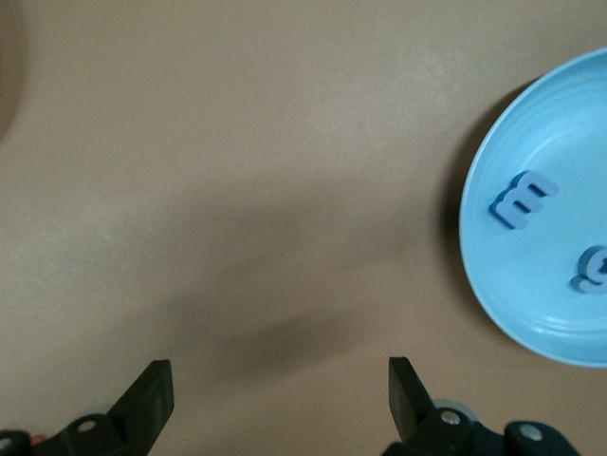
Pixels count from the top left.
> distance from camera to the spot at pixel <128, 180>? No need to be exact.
25 centimeters, roughly.
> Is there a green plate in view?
No
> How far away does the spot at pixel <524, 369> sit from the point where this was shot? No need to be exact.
I'd say 27 centimeters.
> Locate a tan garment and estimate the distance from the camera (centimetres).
No tan garment in view, so I can't say.
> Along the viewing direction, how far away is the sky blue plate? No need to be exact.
It's 25 centimeters away.
